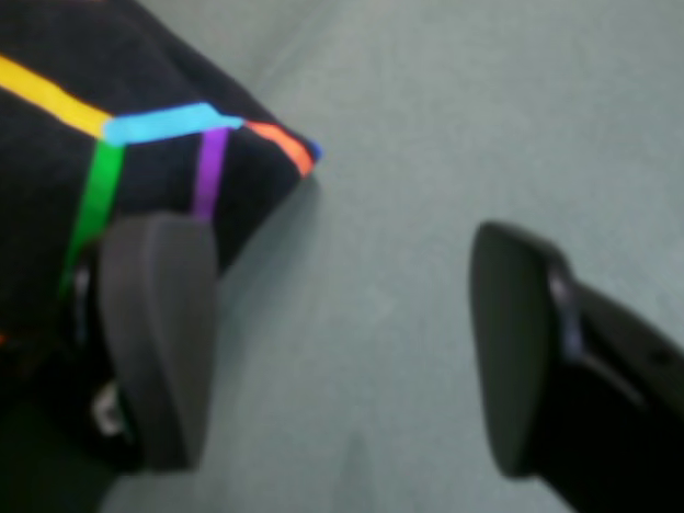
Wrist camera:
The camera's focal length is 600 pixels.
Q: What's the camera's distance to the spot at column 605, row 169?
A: Around 20 centimeters.
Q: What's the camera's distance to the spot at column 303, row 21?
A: Around 20 centimeters.
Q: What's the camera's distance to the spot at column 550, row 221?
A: Around 19 centimeters.
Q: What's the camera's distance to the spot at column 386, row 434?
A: Around 19 centimeters.
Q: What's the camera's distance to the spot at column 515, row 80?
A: Around 20 centimeters.
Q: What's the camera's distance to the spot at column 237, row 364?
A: Around 19 centimeters.
